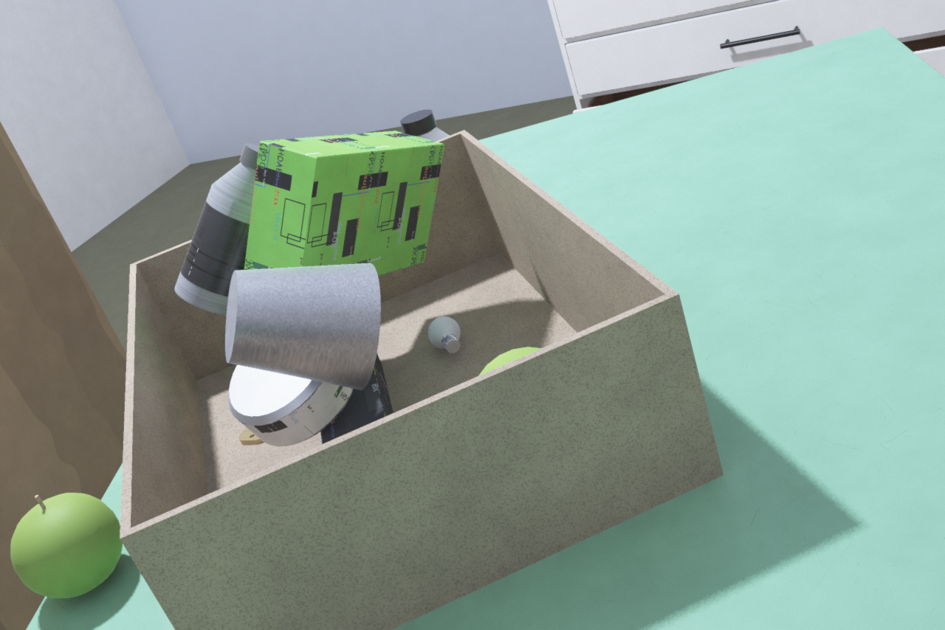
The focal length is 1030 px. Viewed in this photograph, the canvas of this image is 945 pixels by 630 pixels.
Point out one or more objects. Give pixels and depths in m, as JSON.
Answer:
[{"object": "cup", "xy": [306, 322], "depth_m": 0.590}, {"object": "bulb", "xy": [445, 334], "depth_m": 0.784}]

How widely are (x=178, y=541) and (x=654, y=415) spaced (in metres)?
0.25

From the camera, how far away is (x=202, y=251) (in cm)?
76.4

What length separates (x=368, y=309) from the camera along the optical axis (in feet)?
1.96

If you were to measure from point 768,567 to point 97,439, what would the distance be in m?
1.01

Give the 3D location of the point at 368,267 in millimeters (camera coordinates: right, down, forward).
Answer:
(-62, -29, 620)

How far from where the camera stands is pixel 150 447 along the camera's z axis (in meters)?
0.61

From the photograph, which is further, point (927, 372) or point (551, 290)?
point (551, 290)

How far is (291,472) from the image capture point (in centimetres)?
50.2

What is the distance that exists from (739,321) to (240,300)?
343 millimetres

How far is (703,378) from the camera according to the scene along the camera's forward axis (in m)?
0.67

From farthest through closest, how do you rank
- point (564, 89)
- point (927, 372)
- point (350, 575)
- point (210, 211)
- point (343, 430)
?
point (564, 89) > point (210, 211) > point (343, 430) > point (927, 372) > point (350, 575)

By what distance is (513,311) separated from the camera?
2.699 feet

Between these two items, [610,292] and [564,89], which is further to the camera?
[564,89]

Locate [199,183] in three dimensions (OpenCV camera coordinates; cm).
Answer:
(-116.2, -56.1, 438.6)

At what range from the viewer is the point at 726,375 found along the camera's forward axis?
0.66 m

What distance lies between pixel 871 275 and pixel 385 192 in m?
0.35

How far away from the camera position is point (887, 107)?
3.122 feet
